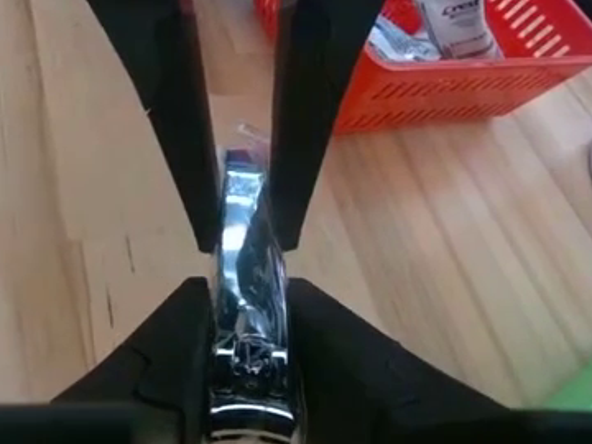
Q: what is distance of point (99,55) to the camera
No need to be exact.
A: about 220 millimeters
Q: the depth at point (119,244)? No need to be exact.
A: about 183 millimeters
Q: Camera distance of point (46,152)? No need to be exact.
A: about 187 millimeters
